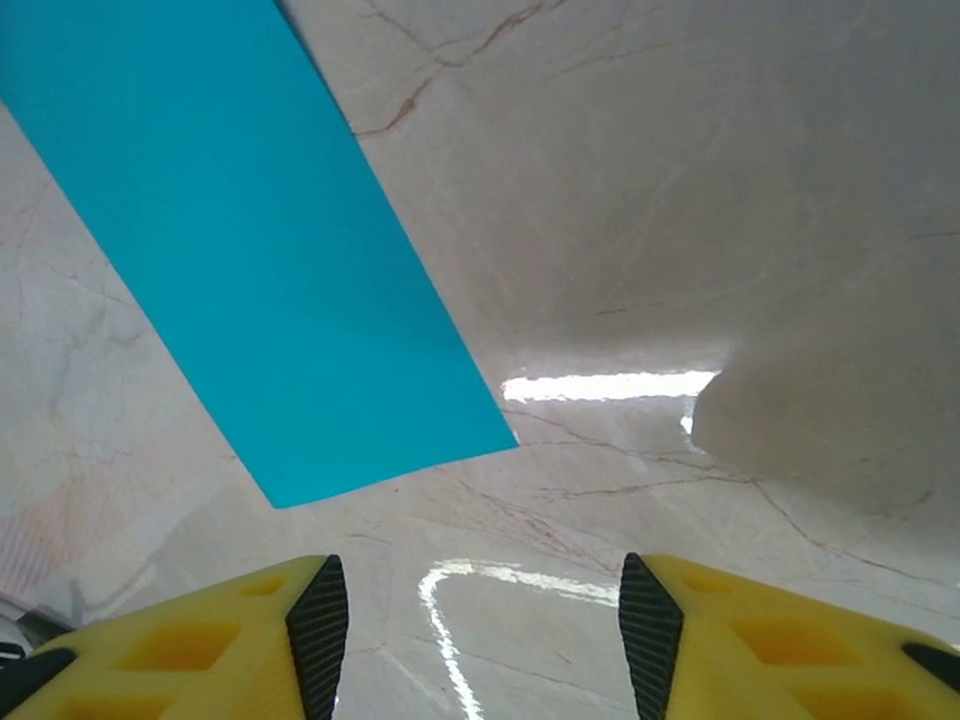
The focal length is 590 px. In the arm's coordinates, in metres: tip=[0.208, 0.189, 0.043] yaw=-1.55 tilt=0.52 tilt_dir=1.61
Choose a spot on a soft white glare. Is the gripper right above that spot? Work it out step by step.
Soft white glare: at (624, 386)
Going straight down, the gripper lands at: (568, 462)
Gap right in the image: about 0.009 m
Gap up in the image: about 0.021 m
Image right, in the arm's axes = (cos(yaw), sin(yaw)) = (cos(-1.55), sin(-1.55)) = (0.021, -1.000)
Image up, in the arm's axes = (-sin(yaw), cos(yaw)) = (1.000, 0.021)
Move = gap right * image right + gap up * image up = 0.009 * (0.021, -1.000) + 0.021 * (1.000, 0.021) = (0.021, -0.009) m
New position = tip + move = (0.208, 0.189) + (0.021, -0.009) = (0.229, 0.180) m
Length of the move = sqrt(0.021^2 + (-0.009)^2) = 0.023 m
Lined up (within 0.02 m)? 0.023 >= 0.02, so no
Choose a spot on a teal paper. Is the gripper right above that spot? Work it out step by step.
Teal paper: at (182, 119)
Going straight down, the gripper lands at: (568, 462)
Gap right in the image: about -0.098 m
Gap up in the image: about 0.063 m
Image right, in the arm's axes = (cos(yaw), sin(yaw)) = (cos(-1.55), sin(-1.55)) = (0.021, -1.000)
Image up, in the arm's axes = (-sin(yaw), cos(yaw)) = (1.000, 0.021)
Move = gap right * image right + gap up * image up = -0.098 * (0.021, -1.000) + 0.063 * (1.000, 0.021) = (0.061, 0.099) m
New position = tip + move = (0.208, 0.189) + (0.061, 0.099) = (0.269, 0.288) m
Length of the move = sqrt(0.061^2 + 0.099^2) = 0.116 m
Lined up (within 0.02 m)? 0.116 >= 0.02, so no
